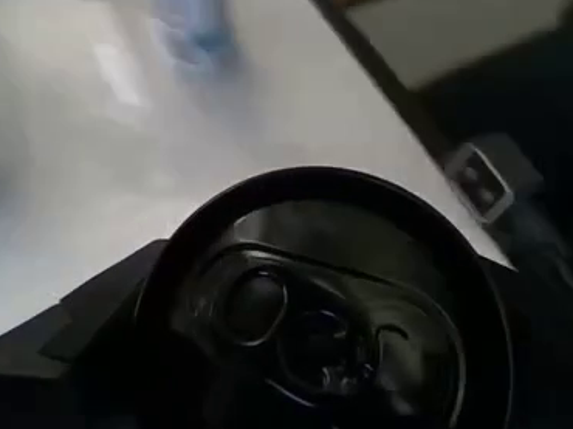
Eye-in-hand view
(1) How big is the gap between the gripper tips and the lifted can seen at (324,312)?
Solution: 29 millimeters.
